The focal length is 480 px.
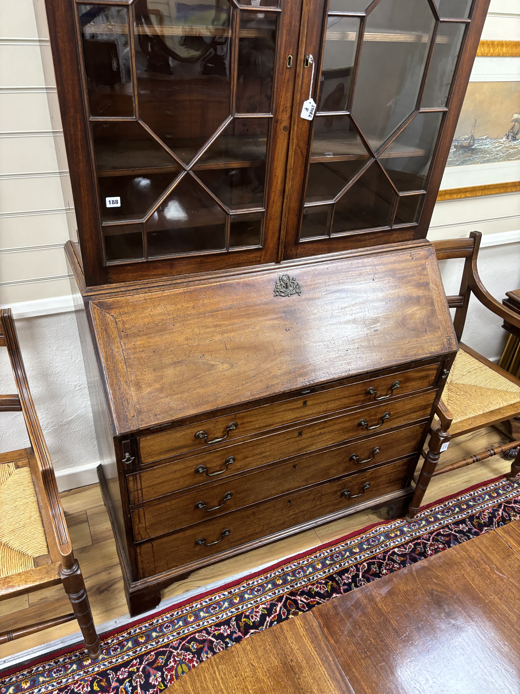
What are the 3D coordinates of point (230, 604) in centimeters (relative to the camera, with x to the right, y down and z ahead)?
(-11, 96, 181)

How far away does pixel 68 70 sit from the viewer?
1.06m

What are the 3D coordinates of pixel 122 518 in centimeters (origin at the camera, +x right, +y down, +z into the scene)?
(-43, 53, 150)

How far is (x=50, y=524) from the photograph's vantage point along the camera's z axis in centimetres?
148

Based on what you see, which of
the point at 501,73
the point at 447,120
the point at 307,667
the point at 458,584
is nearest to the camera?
the point at 307,667

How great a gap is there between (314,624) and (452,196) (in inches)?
73.4

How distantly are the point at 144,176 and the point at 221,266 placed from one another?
0.34 meters

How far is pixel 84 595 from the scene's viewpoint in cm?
143

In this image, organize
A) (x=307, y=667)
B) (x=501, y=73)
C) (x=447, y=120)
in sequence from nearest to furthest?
(x=307, y=667)
(x=447, y=120)
(x=501, y=73)

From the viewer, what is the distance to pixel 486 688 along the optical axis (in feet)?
3.58

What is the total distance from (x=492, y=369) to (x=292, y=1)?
1789 millimetres

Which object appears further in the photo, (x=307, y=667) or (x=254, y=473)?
(x=254, y=473)

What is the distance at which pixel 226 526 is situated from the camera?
1.75 m

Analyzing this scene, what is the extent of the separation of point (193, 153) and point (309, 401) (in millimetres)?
824

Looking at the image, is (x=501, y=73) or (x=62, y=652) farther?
(x=501, y=73)

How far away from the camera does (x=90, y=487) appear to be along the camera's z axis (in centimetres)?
223

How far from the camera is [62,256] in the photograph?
1.69m

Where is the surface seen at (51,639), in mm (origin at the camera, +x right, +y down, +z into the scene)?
(-730, 1025, 1691)

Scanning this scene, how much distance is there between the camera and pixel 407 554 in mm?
2016

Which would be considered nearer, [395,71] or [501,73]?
[395,71]

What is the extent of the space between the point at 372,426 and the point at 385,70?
117cm

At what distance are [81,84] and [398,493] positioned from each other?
1880 millimetres

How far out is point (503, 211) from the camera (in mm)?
2404
